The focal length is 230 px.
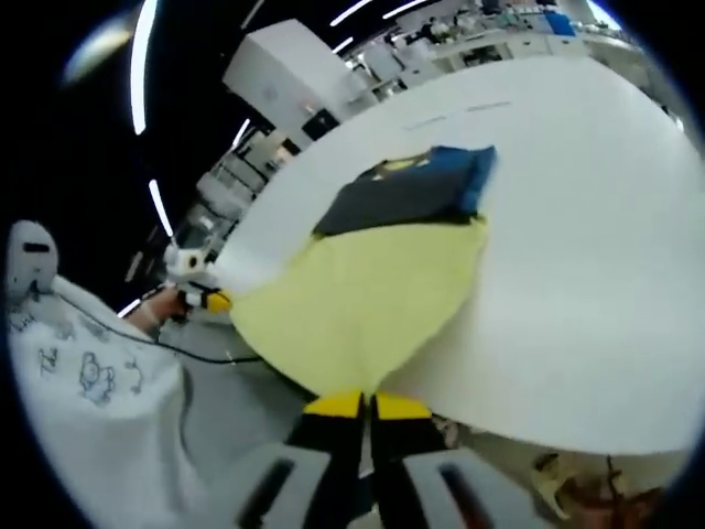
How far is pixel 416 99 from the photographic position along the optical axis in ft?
2.116

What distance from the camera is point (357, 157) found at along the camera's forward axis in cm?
61.2

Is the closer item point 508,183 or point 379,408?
point 379,408

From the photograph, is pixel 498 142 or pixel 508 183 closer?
pixel 508 183

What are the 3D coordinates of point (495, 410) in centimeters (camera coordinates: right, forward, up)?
(10.0, 13.7, -9.7)

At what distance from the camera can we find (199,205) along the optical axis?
4623mm

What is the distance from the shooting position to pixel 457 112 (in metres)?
0.409

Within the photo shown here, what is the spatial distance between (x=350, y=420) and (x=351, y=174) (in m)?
0.578

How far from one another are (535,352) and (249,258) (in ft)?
2.808

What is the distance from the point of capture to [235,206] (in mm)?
5148

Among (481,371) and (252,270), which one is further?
(252,270)

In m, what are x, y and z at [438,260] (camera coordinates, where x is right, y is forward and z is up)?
(0.075, 0.221, 0.022)

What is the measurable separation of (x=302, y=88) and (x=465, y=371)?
3.132 m

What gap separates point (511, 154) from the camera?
248 millimetres

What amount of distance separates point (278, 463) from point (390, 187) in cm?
39.4

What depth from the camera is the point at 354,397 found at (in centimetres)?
10.0

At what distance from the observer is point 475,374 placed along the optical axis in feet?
0.538

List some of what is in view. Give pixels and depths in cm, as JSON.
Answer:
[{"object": "yellow garment", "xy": [369, 298], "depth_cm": 23.4}]
